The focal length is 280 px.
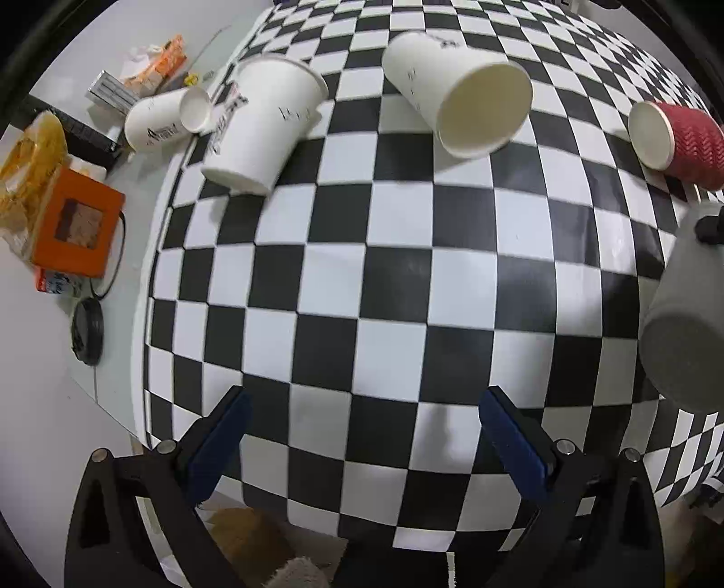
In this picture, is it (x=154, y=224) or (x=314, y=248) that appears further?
(x=154, y=224)

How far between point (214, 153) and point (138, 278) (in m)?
0.170

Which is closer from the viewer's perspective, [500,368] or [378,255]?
[500,368]

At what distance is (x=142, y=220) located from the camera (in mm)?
223

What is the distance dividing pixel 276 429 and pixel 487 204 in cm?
19.6

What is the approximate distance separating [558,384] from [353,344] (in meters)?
0.126

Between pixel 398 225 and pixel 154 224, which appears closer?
pixel 398 225

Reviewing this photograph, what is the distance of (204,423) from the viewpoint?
0.254 feet

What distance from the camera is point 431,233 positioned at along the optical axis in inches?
6.16

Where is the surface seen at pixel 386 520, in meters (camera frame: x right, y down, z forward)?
(0.015, 0.140, 0.142)

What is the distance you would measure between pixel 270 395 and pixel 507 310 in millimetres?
154

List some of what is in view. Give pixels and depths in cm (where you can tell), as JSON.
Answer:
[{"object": "black disc", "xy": [88, 333]}, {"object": "red ribbed cup", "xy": [679, 140]}, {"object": "orange box", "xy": [73, 226]}, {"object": "checkered cloth", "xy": [362, 272], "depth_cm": 16.3}]

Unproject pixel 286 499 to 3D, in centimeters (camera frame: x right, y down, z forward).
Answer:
(-5.5, 13.7, 15.7)

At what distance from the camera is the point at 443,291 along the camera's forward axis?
15.2 centimetres

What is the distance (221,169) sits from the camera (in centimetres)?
13.8

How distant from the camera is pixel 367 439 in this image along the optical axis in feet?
0.497

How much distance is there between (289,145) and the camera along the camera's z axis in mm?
161

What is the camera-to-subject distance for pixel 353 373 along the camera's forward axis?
0.517 feet
